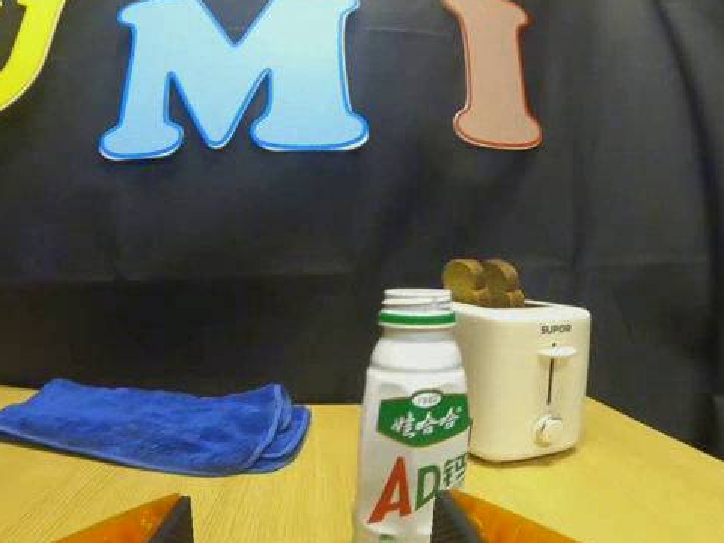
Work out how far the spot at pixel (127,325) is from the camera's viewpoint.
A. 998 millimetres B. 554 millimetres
B

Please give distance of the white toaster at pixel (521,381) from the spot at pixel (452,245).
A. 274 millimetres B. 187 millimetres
A

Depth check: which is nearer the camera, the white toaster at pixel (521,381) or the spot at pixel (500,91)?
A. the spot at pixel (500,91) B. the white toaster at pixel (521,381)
B

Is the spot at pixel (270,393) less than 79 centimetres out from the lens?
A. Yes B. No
A

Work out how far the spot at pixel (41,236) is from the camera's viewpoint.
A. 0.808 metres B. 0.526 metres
B

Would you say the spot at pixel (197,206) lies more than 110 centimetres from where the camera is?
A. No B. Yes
A

